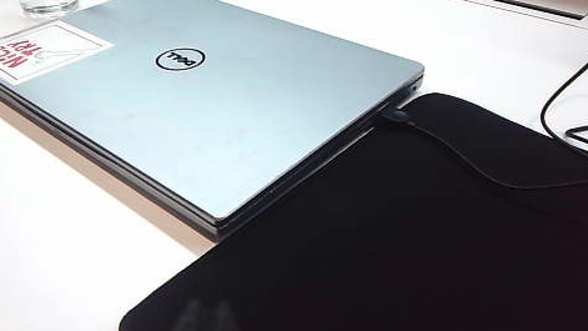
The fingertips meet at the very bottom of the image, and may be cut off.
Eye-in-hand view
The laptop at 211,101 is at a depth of 16.0 inches.
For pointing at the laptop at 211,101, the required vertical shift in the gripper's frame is down.
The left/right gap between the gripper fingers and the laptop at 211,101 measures 1.4 inches left.
